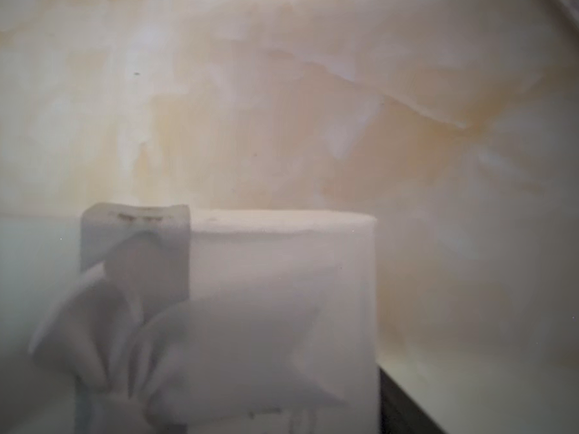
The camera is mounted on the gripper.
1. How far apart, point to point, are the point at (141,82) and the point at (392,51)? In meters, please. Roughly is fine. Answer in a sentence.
As the crow flies, the point at (141,82) to the point at (392,51) is 0.10 metres.
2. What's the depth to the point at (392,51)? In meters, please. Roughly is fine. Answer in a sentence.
From where the picture was taken, the point at (392,51) is about 0.16 metres away.
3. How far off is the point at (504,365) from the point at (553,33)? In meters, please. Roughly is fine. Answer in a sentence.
Taking depth into account, the point at (553,33) and the point at (504,365) are 0.10 metres apart.
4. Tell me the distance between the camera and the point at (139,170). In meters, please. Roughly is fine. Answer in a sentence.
Looking through the camera, the point at (139,170) is about 0.17 metres away.
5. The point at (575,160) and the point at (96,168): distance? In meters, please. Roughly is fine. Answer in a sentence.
The segment joining the point at (575,160) and the point at (96,168) has a length of 0.17 metres.
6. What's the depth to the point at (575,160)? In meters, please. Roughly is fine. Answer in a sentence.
The distance from the camera to the point at (575,160) is 0.16 metres.
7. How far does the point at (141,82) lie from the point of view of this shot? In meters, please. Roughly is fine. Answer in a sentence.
The camera sees the point at (141,82) at a depth of 0.17 metres.
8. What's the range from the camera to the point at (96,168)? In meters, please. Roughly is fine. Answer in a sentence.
The camera is separated from the point at (96,168) by 0.17 metres.
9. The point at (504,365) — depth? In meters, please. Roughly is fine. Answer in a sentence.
Measured from the camera, the point at (504,365) is 0.16 metres away.
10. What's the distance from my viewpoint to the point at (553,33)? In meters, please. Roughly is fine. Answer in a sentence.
From the lens, the point at (553,33) is about 0.16 metres away.
